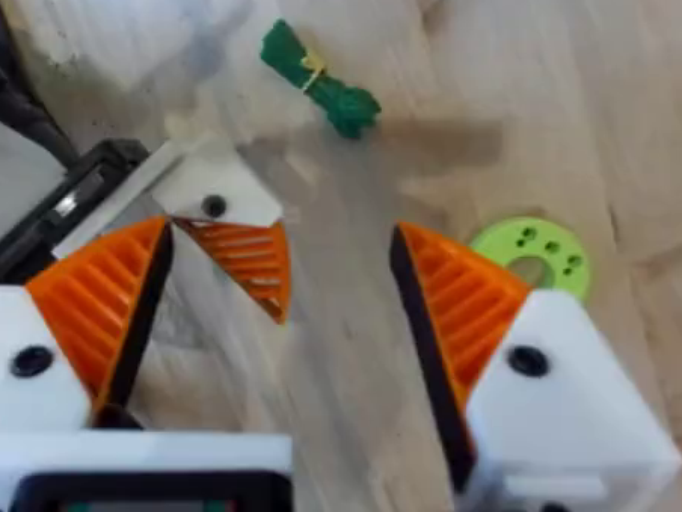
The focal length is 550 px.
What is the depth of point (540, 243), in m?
0.399
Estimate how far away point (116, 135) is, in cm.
43.4
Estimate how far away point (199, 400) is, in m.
0.468
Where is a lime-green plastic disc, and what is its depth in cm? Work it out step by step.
Position in the image: (518, 239)
Edges: (490, 226), (591, 277)
Apparent span = sqrt((591 - 490)^2 + (277 - 226)^2) = 113 px
Real span ≈ 8.1 cm
Distance from the camera = focal length * real span / apparent span = 550 * 8.1 / 113 = 39.4 cm
